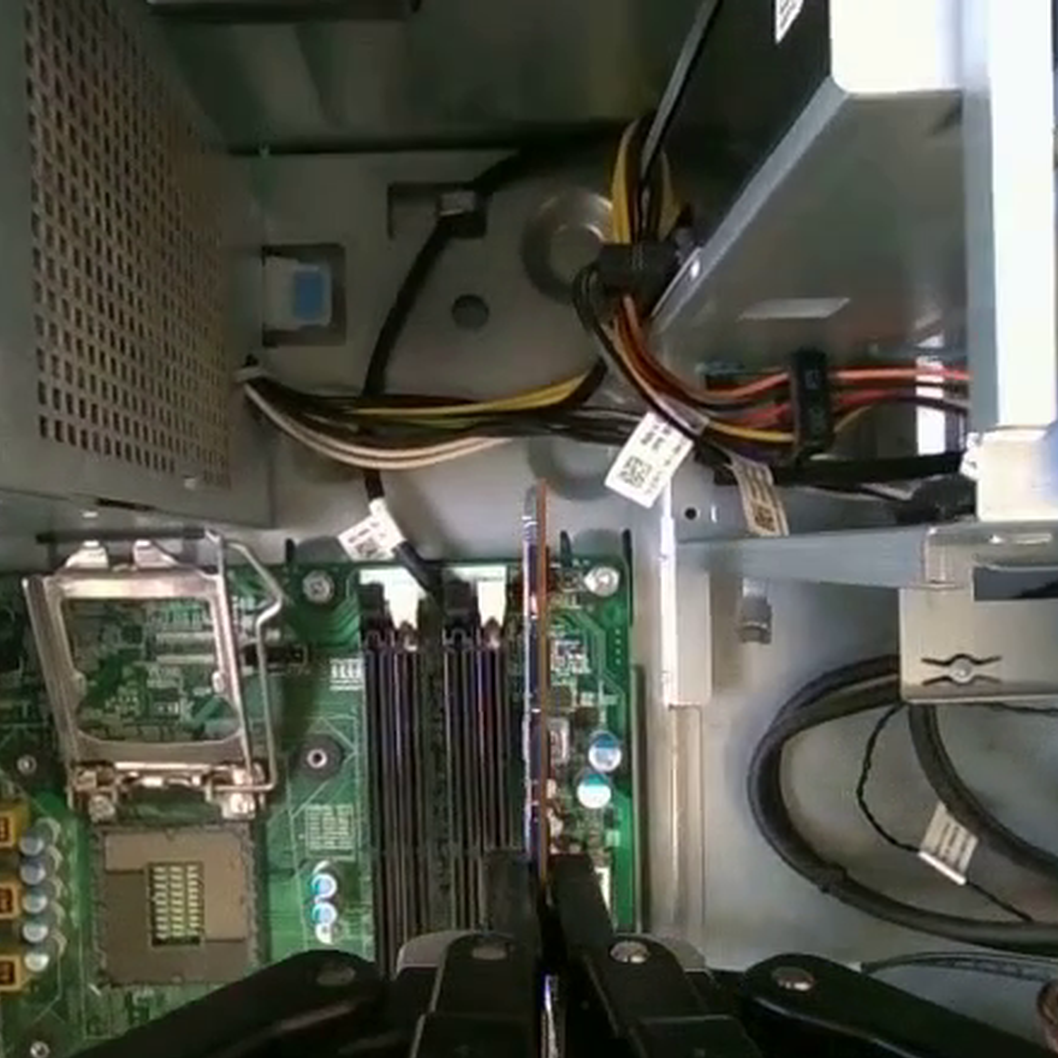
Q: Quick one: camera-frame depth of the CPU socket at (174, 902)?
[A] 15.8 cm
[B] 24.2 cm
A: B
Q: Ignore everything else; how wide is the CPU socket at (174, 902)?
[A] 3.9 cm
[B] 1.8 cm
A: A
